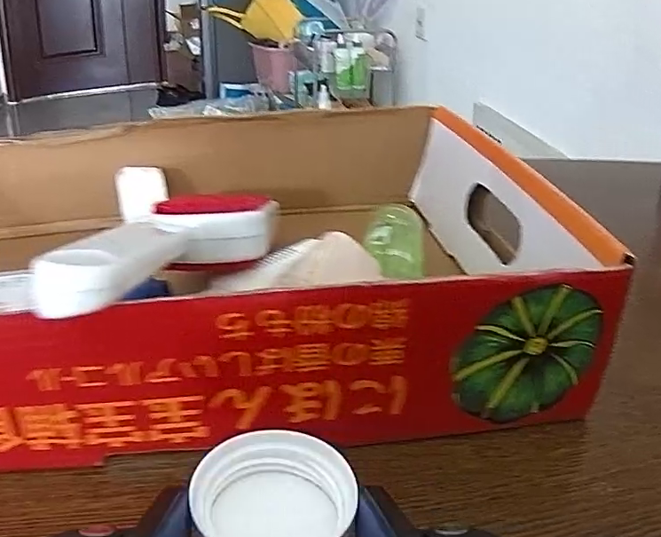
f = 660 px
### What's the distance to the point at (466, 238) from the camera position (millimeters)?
355 millimetres

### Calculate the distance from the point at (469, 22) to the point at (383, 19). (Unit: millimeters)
649 millimetres

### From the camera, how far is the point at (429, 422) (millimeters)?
234 millimetres

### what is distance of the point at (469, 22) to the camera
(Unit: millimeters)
1428 millimetres

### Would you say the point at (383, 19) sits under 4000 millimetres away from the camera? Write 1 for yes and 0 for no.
1

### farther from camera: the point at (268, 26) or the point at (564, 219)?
The point at (268, 26)

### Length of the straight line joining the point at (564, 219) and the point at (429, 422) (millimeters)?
101 millimetres

